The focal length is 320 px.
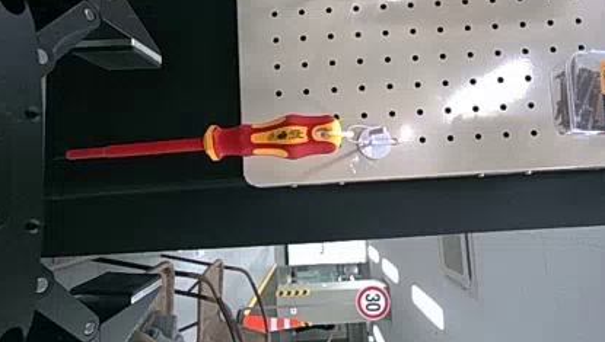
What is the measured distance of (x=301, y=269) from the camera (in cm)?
447.6

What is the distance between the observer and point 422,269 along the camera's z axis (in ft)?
11.722

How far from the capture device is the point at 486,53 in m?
0.329

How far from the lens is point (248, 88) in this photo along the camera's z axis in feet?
1.080

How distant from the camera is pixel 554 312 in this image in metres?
2.137

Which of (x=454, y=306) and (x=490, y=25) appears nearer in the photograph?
(x=490, y=25)

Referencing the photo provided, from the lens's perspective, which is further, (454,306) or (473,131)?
(454,306)

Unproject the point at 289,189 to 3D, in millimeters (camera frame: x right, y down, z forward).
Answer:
(-15, 21, 361)

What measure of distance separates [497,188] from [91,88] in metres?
0.480

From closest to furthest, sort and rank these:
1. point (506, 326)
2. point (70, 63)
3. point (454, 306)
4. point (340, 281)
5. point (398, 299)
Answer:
point (70, 63)
point (506, 326)
point (454, 306)
point (398, 299)
point (340, 281)

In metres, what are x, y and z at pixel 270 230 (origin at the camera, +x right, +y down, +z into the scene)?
(-0.036, 0.067, 0.357)

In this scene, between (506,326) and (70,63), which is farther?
(506,326)

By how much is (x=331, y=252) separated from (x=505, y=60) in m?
4.390

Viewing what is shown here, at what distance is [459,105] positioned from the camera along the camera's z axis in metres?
0.325

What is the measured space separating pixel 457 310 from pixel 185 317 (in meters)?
2.447

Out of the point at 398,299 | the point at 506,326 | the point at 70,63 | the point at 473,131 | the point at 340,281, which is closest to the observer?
the point at 473,131

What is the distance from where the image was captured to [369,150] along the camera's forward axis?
0.312 meters

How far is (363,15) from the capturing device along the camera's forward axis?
13.14 inches

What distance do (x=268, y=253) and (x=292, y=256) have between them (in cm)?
43.1

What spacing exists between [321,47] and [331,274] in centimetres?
447.6

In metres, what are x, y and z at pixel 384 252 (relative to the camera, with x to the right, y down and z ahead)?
(1.140, 1.139, 4.397)

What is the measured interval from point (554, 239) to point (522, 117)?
97.89 inches

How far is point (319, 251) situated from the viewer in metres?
4.520
